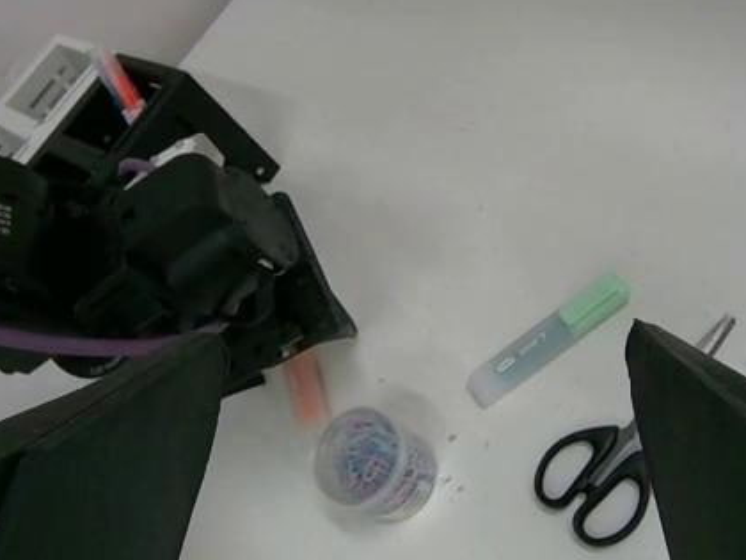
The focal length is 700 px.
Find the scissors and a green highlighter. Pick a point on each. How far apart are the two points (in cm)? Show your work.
Scissors: at (617, 461), depth ≈ 40.2 cm
Green highlighter: at (581, 313), depth ≈ 44.3 cm
Gap across the image ≈ 8.2 cm
Depth gap = 44.3 - 40.2 = 4.1 cm
Straight-line distance = √(gap across the image² + depth gap²) = √(8.2² + 4.1²) = 9.2 cm
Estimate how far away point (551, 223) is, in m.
0.50
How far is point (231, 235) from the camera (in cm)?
30.9
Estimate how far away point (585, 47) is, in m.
0.57
